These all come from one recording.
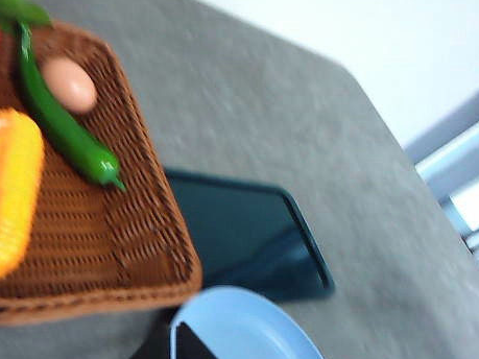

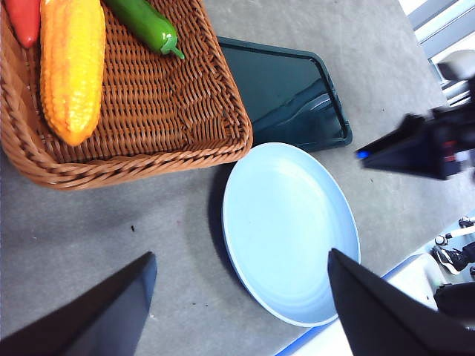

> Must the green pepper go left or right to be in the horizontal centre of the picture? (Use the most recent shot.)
right
